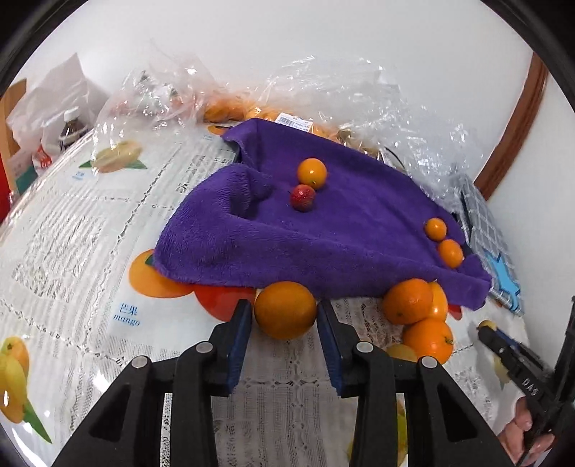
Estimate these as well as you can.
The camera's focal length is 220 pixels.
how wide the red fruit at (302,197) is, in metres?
0.021 m
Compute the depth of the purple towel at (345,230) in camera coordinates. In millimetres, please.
204 mm
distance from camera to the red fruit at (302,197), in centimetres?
18.9 cm
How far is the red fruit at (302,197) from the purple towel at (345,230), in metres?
0.051 m
